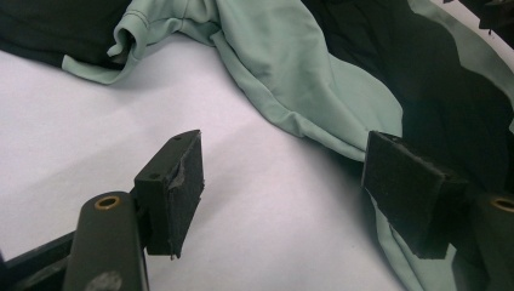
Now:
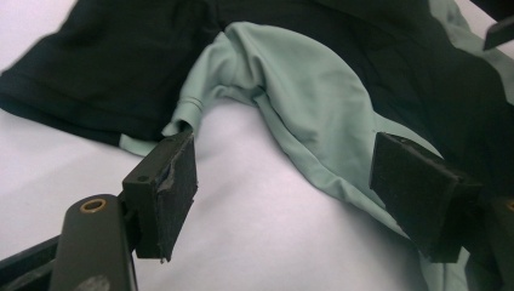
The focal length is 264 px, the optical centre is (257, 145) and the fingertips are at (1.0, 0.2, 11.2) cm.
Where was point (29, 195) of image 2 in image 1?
out of view
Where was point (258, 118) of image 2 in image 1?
[213, 55]
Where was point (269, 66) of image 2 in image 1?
out of view
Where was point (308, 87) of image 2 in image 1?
[262, 22]
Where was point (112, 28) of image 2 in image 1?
out of view
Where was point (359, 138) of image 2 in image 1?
[313, 72]
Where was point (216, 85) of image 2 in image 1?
[169, 17]
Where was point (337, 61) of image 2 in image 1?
out of view
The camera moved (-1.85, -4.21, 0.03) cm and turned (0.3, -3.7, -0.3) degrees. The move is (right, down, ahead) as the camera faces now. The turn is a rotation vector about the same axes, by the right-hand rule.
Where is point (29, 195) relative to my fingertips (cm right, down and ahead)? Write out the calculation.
Match in image 1: out of view, so can't triangulate
Depth by eye ≈ 12.8 cm
Right of the camera ≈ -11.2 cm
Down from the camera ≈ 2.5 cm
Offset = (right, down, depth) − fingertips = (-11.2, 2.5, 12.8) − (1.0, 0.2, 11.2) = (-12.2, 2.3, 1.6) cm
If I closed now, would that point be between the fingertips? no
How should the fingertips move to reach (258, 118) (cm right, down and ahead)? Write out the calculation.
Match in image 1: (213, 55)
Lens distortion: small
Corrected for the turn = (213, 55) rotated by (-0.3, 3.7, 0.3) degrees = (231, 57)
Disparity in y = 57 − 118 = -61 px
Pixels from centre = 57 − 145 = -88 px
Depth = (focal length × move down − pixels from centre × move ahead) ÷ disparity = (264 × (-4.21) − (-88) × 0.03) ÷ (-61) = (-1111.44 − (-2.64)) ÷ (-61) = -1108.8 ÷ (-61) = 18.2 cm
Right of the camera = (x − centre x) × depth ÷ focal length = (258 − 257) × 18.2 ÷ 264 = 0.1 cm
Down from the camera = (y − centre y) × depth ÷ focal length = (118 − 145) × 18.2 ÷ 264 = -1.9 cm
Offset = (right, down, depth) − fingertips = (0.1, -1.9, 18.2) − (1.0, 0.2, 11.2) = (-0.9, -2.1, 7.0) cm
If I closed now, would that point be between the fingertips? no
